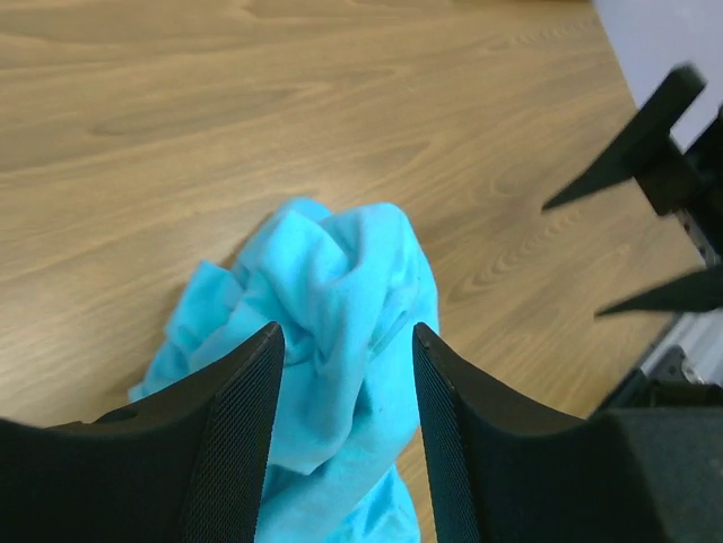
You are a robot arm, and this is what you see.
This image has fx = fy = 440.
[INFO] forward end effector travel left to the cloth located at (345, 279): 4.2 cm
